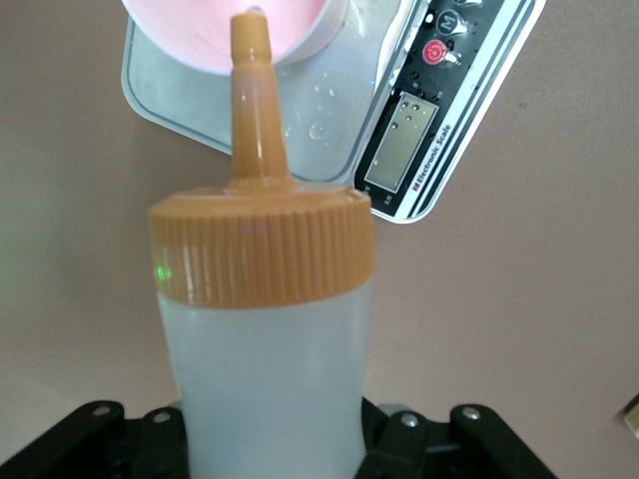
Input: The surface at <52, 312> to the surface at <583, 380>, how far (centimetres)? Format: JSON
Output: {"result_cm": 45.6}
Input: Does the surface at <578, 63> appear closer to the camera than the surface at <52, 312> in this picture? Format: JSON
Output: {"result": true}
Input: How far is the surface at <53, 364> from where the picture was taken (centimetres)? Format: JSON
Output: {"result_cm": 39.1}
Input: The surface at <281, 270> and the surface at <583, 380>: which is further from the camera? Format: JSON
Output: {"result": "surface at <583, 380>"}
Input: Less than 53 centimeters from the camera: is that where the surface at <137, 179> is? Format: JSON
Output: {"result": true}
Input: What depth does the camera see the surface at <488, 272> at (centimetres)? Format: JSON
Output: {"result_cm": 26.3}
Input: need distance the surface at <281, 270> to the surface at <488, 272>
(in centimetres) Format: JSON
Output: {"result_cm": 22.2}
